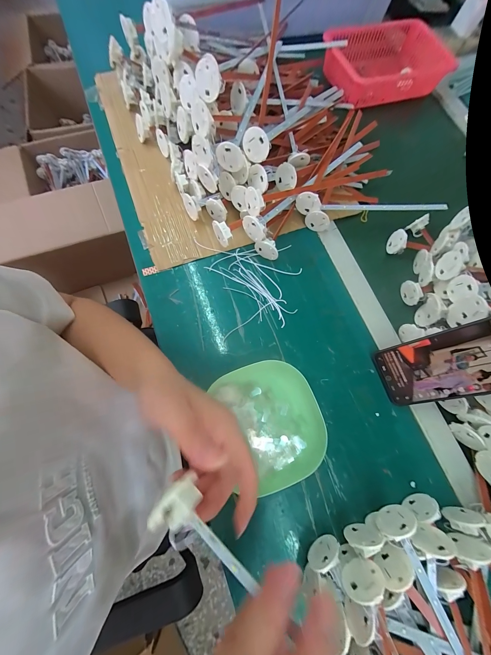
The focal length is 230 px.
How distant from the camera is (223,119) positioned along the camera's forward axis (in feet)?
1.067

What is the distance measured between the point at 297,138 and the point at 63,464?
55.3 cm

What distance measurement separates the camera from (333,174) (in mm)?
394

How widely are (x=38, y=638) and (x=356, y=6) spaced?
1.056 metres

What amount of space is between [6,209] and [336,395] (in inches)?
45.07

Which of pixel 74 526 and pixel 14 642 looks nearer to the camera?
pixel 14 642

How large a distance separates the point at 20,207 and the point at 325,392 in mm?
1110

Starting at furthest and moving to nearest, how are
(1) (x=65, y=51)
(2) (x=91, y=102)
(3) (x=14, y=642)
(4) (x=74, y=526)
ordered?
1. (1) (x=65, y=51)
2. (2) (x=91, y=102)
3. (4) (x=74, y=526)
4. (3) (x=14, y=642)

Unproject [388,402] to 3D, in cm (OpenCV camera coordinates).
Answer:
(20.0, 10.5, 32.4)

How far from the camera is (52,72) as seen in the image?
3.143 feet

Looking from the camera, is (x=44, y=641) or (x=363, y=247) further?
(x=363, y=247)

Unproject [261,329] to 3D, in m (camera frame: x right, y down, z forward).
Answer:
(0.023, 0.003, 0.347)

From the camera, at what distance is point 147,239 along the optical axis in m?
0.373

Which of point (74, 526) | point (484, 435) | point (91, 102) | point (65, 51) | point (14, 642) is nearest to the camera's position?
point (14, 642)

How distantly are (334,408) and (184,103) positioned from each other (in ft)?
1.556

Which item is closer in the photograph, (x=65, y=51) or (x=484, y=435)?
(x=484, y=435)

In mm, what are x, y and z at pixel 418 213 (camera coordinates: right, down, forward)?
(285, -189, 384)

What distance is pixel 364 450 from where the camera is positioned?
0.999 ft

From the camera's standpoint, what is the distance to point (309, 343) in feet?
1.122

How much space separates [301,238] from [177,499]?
1.243ft

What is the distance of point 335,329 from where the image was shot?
34.9 centimetres

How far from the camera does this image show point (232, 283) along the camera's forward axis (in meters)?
0.362

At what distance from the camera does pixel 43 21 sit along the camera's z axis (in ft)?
3.233
